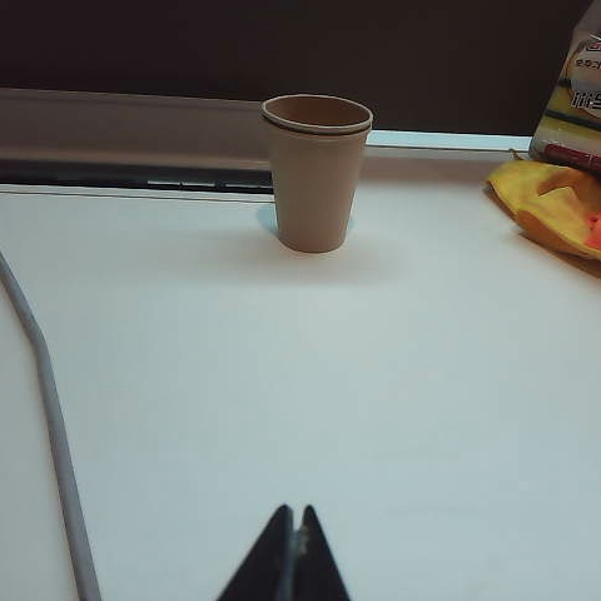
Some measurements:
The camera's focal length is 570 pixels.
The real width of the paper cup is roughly 6.3 centimetres.
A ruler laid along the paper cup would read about 11.5 centimetres.
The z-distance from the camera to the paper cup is 39.0 centimetres.
